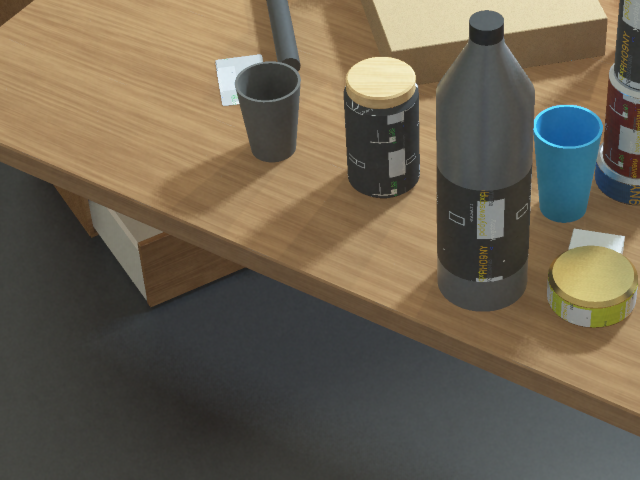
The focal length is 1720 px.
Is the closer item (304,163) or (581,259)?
(581,259)

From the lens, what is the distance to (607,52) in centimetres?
194.8

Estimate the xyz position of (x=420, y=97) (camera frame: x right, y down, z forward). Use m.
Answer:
(0.111, -0.158, 1.906)

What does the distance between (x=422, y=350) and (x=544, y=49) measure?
955 mm

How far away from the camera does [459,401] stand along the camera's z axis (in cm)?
270.4

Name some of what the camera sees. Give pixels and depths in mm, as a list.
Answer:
- bottle (484, 171): 1538 mm
- jar (382, 127): 1714 mm

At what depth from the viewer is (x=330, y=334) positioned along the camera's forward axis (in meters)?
2.825

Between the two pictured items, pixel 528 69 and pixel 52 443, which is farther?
pixel 52 443

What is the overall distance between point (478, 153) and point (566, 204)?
23.0cm

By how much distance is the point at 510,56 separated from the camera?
1499mm

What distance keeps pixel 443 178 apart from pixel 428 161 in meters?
0.254

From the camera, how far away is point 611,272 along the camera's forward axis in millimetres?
1639

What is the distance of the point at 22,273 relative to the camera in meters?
2.970

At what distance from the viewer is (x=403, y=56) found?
1.891 metres

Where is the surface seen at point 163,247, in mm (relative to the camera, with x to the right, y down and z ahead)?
(-255, 12, 2812)

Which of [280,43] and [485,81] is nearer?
[485,81]

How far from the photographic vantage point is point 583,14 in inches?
75.39

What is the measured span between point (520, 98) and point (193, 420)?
131.9 cm
